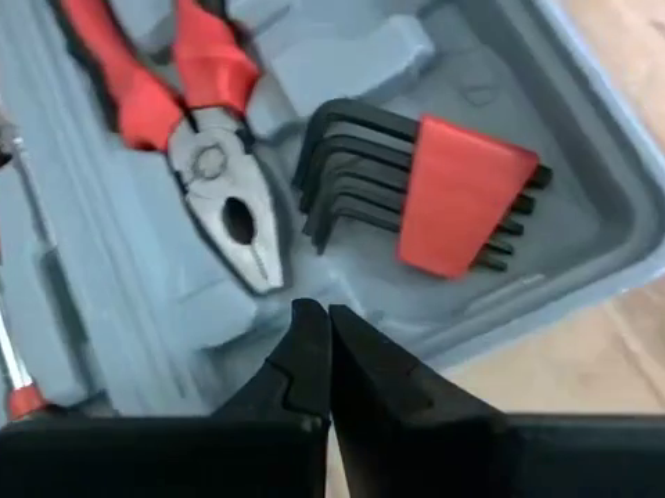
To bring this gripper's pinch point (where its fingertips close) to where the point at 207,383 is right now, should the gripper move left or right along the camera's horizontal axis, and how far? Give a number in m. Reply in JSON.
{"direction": "left", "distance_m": 0.032}

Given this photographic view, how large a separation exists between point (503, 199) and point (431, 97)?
0.035m

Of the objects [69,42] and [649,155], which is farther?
[69,42]

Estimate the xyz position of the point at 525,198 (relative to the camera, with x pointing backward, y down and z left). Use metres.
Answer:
(-0.115, -0.012, -0.047)

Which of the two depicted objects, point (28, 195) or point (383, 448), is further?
point (28, 195)

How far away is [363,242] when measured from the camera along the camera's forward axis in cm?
12.1

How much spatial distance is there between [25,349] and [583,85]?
0.549 feet

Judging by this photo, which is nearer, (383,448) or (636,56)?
(383,448)

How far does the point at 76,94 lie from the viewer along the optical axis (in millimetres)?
131

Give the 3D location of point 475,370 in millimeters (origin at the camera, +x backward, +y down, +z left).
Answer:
(-121, 32, -37)

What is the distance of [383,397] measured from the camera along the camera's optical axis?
6.5 cm

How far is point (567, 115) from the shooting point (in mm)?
107

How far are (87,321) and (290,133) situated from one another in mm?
77

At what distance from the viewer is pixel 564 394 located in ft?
0.382

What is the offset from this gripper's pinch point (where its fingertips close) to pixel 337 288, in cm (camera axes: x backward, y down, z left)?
(-0.9, -0.9, -0.1)

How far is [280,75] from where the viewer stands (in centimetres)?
12.1

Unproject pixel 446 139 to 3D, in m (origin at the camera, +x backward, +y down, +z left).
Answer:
(-0.107, -0.026, -0.026)

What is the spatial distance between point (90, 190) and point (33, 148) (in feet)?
0.086

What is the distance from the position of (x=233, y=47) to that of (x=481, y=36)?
0.218 ft

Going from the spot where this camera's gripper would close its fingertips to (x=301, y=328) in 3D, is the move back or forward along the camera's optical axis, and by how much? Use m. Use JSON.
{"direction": "back", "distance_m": 0.021}

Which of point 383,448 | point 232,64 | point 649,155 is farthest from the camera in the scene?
point 232,64

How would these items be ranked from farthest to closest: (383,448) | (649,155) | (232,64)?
(232,64) > (649,155) > (383,448)

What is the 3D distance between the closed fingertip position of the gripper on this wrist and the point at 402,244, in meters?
0.027

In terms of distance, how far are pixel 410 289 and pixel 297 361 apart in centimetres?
5.3

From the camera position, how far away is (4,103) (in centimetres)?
13.6

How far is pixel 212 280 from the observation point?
0.385 ft

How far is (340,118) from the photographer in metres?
0.115
